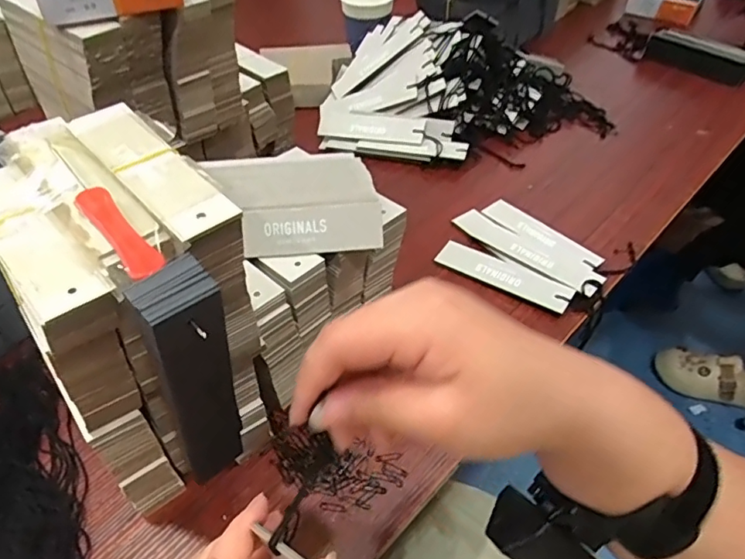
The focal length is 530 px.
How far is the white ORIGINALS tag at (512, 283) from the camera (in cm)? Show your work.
Edge pixels: (442, 248), (570, 302)
Physical size across the view ≈ 13.1 cm
Size in pixels = √((570 - 442)² + (302 - 248)²) = 139 px
Depth = focal length × physical size / size in pixels = 530 × 13.1 / 139 = 49.9 cm
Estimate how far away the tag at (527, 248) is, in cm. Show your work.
Edge pixels: (472, 209), (595, 291)
Physical size across the view ≈ 14.5 cm
Size in pixels = √((595 - 472)² + (291 - 209)²) = 148 px
Depth = focal length × physical size / size in pixels = 530 × 14.5 / 148 = 51.9 cm
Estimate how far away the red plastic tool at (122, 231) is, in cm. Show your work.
Edge pixels: (87, 188), (152, 274)
Physical size across the view ≈ 4.8 cm
Size in pixels = √((152 - 87)² + (274 - 188)²) = 108 px
Depth = focal length × physical size / size in pixels = 530 × 4.8 / 108 = 23.6 cm
